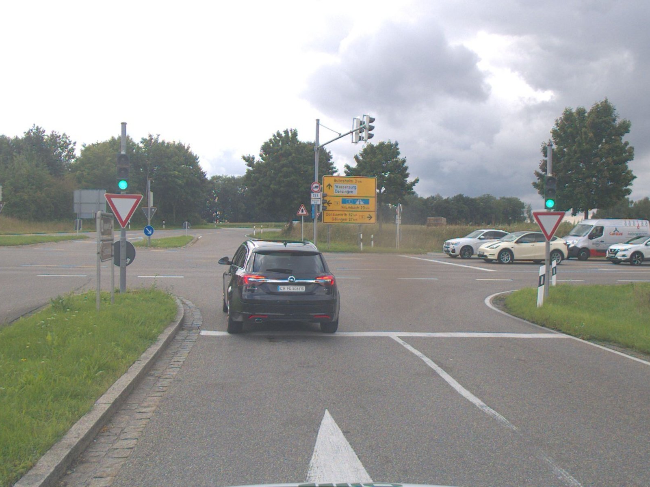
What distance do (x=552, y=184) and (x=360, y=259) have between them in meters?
25.3

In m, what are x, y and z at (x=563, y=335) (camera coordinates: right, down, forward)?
(4.06, 1.49, 11.23)

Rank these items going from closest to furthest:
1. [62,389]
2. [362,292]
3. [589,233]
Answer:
1. [62,389]
2. [362,292]
3. [589,233]

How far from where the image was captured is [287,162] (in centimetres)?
6841

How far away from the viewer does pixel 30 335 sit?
807 cm

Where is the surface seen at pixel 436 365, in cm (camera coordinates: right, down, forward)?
(141, 146, 829)

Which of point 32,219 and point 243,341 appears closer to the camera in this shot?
point 243,341

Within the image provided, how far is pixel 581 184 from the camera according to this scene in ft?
166

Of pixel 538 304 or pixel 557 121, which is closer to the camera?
pixel 538 304

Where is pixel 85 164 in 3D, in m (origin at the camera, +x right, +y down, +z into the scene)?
(-27.67, -8.66, 75.36)

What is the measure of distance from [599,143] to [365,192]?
21.9 metres

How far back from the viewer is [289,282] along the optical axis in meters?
9.60

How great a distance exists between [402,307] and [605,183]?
40032 millimetres

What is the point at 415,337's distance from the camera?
1052cm

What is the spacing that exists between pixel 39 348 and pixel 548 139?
50.4 metres

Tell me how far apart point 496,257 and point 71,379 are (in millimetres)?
29384

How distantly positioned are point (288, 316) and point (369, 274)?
14.8 m

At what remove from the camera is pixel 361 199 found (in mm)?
40723

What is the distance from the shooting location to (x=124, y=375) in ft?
21.8

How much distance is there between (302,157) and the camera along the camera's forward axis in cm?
7088

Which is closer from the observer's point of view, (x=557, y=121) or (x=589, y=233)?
(x=589, y=233)

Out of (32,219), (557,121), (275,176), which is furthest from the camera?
(275,176)

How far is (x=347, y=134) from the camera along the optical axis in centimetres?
3380
